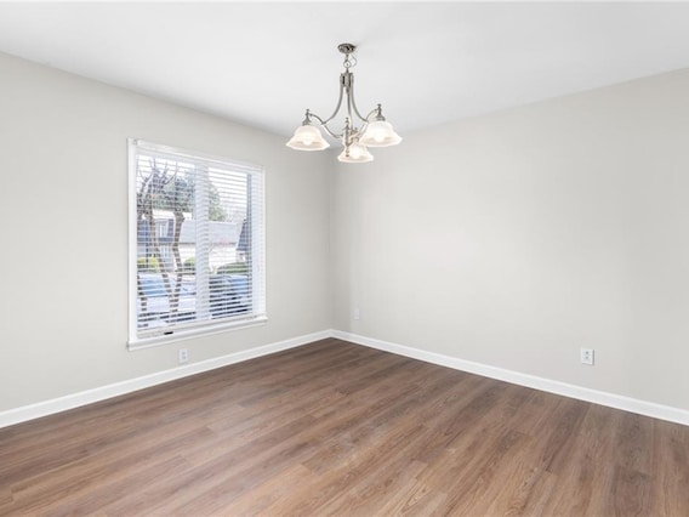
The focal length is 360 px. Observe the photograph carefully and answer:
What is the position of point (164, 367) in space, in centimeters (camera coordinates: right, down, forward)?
(-169, 102, 340)

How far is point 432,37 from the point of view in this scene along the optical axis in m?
2.27

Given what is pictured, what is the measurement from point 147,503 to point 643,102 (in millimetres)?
4177

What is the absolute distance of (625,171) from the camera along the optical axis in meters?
2.78

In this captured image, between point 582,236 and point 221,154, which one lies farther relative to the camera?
point 221,154

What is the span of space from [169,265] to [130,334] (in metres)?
0.69

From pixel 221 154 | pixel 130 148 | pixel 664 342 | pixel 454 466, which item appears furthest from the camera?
pixel 221 154

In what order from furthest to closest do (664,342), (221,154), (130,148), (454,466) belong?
(221,154)
(130,148)
(664,342)
(454,466)

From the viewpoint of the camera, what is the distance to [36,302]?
268 centimetres

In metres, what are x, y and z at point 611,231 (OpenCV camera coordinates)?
(2.15, -0.22, 2.85)

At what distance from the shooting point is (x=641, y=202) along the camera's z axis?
2725mm

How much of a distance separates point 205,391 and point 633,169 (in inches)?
156

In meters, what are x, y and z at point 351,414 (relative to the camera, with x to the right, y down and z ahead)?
(0.05, 1.20, 2.76)

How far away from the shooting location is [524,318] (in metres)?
3.33

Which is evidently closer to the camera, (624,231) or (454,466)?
(454,466)

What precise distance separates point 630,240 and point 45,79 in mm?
4615

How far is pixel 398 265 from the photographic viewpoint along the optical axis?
4261mm

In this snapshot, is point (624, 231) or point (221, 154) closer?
point (624, 231)

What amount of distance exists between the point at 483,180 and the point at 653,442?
2421 millimetres

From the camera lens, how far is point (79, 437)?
2.43 m

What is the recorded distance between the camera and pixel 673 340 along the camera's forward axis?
2609mm

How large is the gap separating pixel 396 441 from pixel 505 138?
2.83m

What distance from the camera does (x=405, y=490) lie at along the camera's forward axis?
74.5 inches
